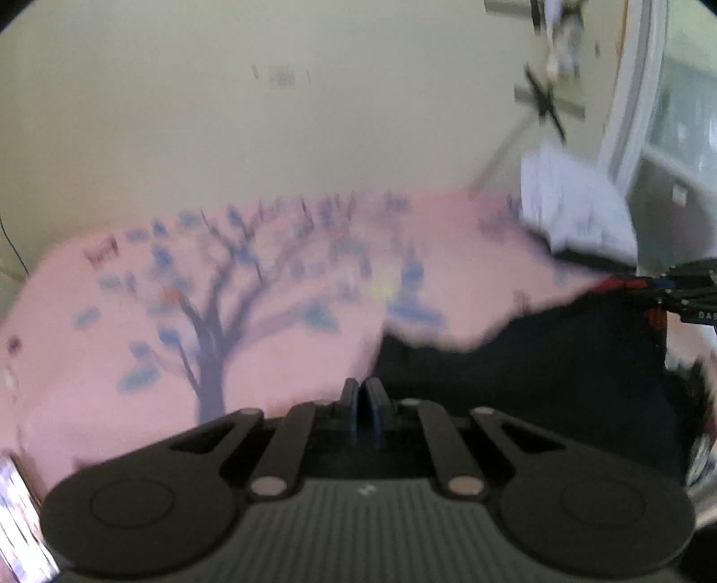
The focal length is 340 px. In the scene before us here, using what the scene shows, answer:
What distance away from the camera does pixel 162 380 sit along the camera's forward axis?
22.9 centimetres

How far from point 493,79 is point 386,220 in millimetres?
327

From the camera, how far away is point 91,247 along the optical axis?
351 mm

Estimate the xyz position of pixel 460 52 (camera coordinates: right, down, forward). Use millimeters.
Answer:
(152, -409, 400)

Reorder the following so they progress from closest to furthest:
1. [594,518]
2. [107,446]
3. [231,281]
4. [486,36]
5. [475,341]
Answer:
1. [594,518]
2. [107,446]
3. [475,341]
4. [231,281]
5. [486,36]

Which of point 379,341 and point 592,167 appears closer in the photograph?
point 379,341

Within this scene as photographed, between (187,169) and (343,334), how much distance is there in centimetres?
34.6

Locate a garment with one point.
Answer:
(538, 359)

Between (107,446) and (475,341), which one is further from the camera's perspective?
(475,341)

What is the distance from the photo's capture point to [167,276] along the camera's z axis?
1.074 feet

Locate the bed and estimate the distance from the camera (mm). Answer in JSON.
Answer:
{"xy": [278, 372], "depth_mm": 254}

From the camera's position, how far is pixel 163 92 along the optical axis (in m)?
0.32

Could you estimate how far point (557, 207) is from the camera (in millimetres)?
450

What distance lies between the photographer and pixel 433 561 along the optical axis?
0.04 meters

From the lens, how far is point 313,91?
393 mm

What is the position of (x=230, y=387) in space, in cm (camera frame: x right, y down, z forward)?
(-10.3, 6.0, 23.7)

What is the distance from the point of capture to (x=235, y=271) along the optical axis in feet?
1.14

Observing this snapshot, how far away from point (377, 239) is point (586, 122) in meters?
0.59

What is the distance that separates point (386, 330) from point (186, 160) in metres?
0.38
